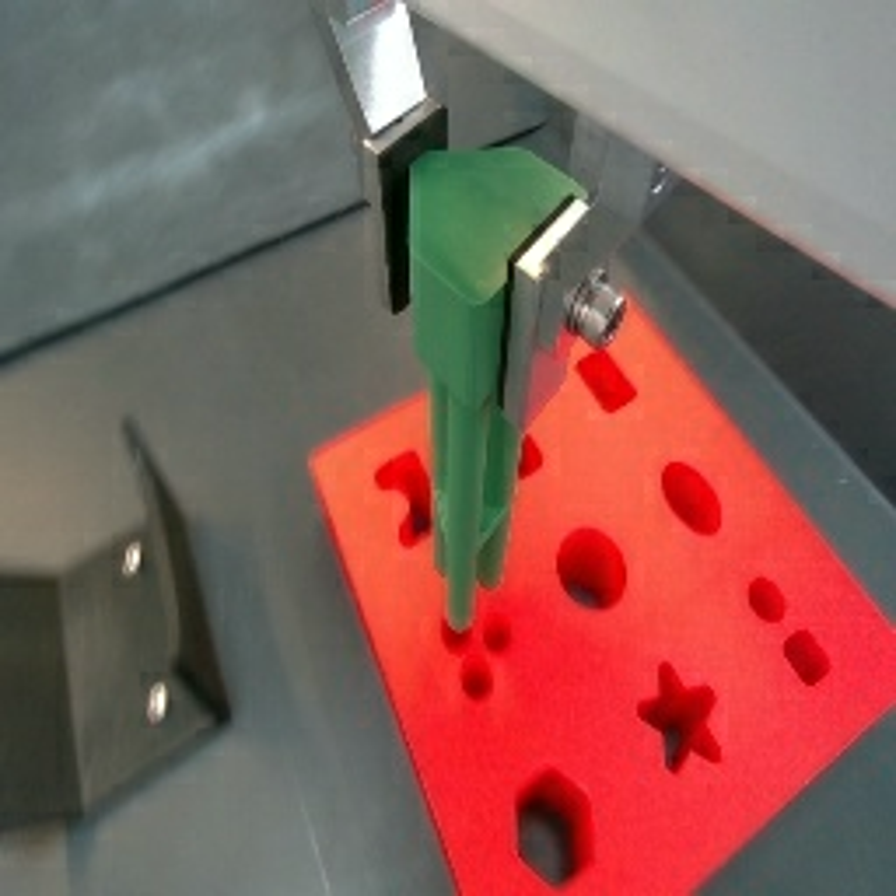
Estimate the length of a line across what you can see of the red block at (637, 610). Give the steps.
True size ~ 22.9 cm
Edge pixels: (397, 710), (817, 536)
Size in pixels = sqrt((817 - 397)**2 + (710 - 536)**2) = 455 px
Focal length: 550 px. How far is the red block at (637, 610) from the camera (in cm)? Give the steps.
Distance = focal length * true size / size in pixels = 550 * 22.9 / 455 = 27.7 cm
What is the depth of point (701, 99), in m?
0.067
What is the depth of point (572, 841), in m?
0.260
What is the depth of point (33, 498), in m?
0.368
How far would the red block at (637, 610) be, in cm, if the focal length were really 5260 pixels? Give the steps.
Distance = focal length * true size / size in pixels = 5260 * 22.9 / 455 = 264.7 cm
